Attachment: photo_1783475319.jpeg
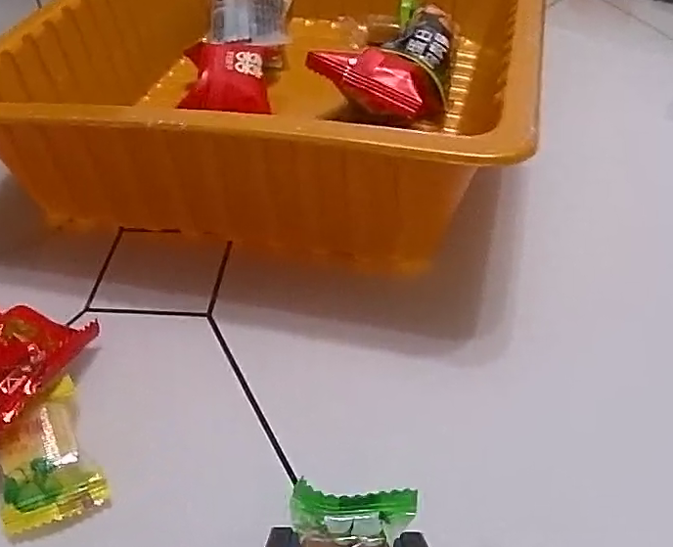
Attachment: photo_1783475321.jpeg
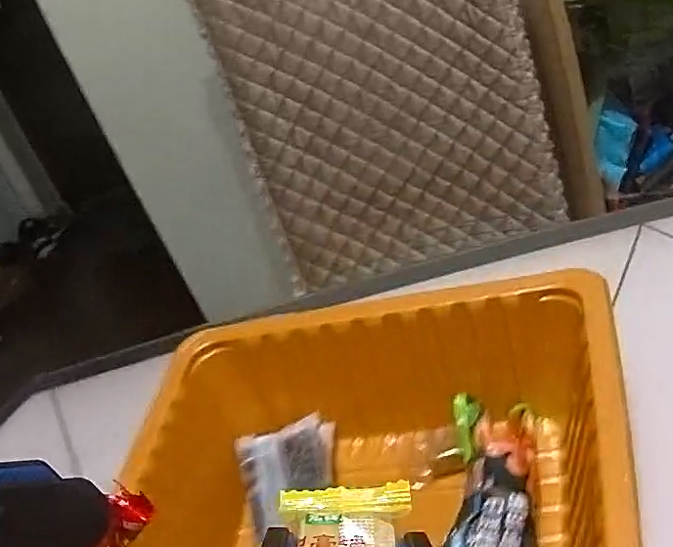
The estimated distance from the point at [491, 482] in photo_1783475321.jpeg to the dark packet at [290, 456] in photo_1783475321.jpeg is 0.104 m.
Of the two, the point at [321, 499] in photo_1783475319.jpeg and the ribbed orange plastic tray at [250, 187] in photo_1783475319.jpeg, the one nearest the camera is the point at [321, 499] in photo_1783475319.jpeg.
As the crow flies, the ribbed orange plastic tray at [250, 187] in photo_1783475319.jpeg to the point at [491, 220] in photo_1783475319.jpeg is 0.100 m.
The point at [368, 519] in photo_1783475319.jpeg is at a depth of 0.145 m.
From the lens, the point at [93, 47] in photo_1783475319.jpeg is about 0.319 m away.
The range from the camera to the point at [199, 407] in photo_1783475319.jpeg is 0.213 m.
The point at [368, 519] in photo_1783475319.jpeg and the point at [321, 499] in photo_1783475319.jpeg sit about 0.011 m from each other.
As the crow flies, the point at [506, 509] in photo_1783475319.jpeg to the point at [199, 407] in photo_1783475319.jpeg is 0.094 m.
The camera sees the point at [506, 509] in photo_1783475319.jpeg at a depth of 0.186 m.
